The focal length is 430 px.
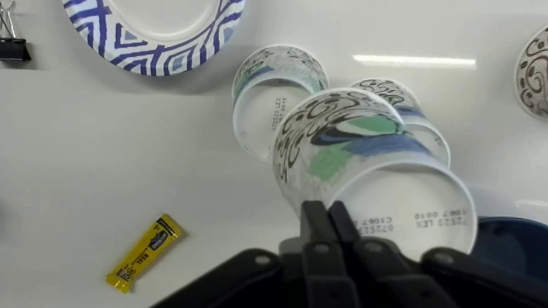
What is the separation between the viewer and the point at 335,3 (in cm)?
37.2

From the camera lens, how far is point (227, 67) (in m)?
0.39

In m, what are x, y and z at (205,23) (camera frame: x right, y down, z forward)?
(-0.059, -0.113, 0.372)

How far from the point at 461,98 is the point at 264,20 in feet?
0.61

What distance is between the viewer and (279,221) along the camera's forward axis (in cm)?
43.5

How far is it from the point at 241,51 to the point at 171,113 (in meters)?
0.09

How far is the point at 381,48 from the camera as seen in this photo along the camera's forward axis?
382mm

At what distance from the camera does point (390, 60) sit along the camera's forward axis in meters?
0.39

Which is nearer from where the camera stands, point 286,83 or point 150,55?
point 286,83

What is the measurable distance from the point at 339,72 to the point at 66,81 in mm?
253

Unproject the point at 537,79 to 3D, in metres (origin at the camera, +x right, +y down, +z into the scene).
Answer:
(0.208, -0.059, 0.356)

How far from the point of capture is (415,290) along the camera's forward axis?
100 mm

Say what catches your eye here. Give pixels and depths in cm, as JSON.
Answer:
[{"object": "patterned plate", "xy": [157, 57], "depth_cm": 36.2}, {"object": "binder clip", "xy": [7, 49], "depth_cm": 37.6}, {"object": "yellow packet", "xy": [145, 254], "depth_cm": 44.0}]

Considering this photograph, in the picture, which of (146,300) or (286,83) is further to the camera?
(146,300)

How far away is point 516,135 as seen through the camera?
0.40m

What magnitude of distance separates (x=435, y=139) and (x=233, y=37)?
0.633ft

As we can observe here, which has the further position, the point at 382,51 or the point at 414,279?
the point at 382,51

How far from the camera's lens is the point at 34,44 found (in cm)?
38.7
